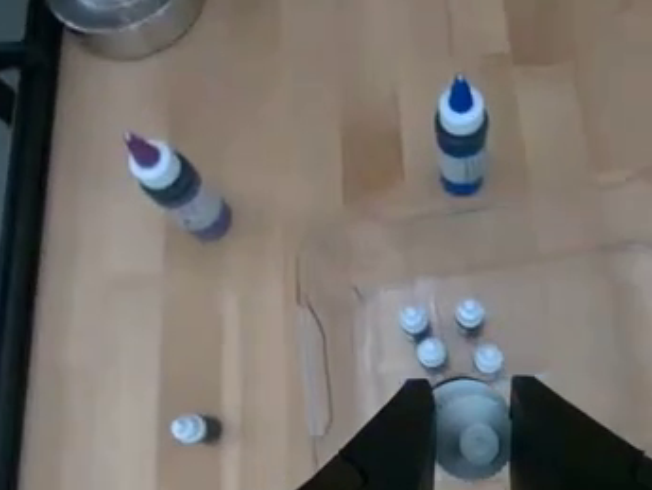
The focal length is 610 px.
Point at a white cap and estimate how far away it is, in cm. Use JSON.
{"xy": [433, 350], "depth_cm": 39.2}
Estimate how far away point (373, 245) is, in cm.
45.8
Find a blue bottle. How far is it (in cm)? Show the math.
Position in the image: (462, 118)
Endpoints: (437, 136), (486, 136)
Size in the image = 486 − 437 = 49 px
Real size ≈ 3.2 cm
Depth = focal length × real size / size in the image = 610 × 3.2 / 49 = 39.8 cm
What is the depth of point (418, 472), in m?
0.07
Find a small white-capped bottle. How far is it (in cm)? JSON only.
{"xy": [471, 311], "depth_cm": 39.8}
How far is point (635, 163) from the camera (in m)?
0.46
